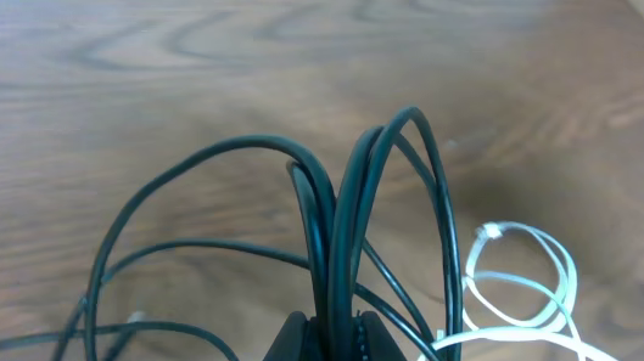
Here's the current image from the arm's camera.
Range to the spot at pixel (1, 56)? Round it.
around 39 centimeters
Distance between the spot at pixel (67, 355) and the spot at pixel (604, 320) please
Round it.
around 49 centimeters
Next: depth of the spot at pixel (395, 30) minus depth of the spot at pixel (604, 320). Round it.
around 14 centimeters
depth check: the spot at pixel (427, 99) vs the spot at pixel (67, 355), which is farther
the spot at pixel (427, 99)
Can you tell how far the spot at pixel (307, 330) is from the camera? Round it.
around 8 centimeters
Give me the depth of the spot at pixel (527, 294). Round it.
around 39 centimeters
